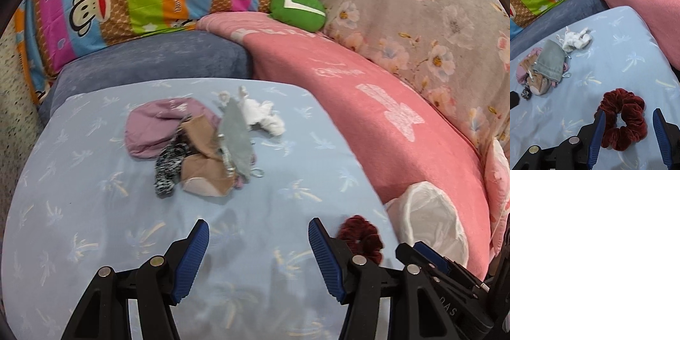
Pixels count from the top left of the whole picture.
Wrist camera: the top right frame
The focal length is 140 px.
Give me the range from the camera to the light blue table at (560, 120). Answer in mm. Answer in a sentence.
From where the picture was taken, the light blue table at (560, 120) is about 242 mm away.

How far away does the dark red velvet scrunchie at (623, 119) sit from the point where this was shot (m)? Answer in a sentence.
In camera coordinates, the dark red velvet scrunchie at (623, 119) has a depth of 0.17 m.

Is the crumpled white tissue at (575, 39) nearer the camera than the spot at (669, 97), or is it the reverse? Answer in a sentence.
From the camera's viewpoint, the closer of the crumpled white tissue at (575, 39) and the spot at (669, 97) is the spot at (669, 97).

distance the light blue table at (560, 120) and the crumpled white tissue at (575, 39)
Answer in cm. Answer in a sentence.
Going straight from the light blue table at (560, 120) to the crumpled white tissue at (575, 39) covers 18 cm.

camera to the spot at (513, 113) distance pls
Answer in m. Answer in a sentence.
The spot at (513, 113) has a depth from the camera of 0.33 m.

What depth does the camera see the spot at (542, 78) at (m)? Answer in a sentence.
Seen from the camera, the spot at (542, 78) lies at a depth of 0.28 m.

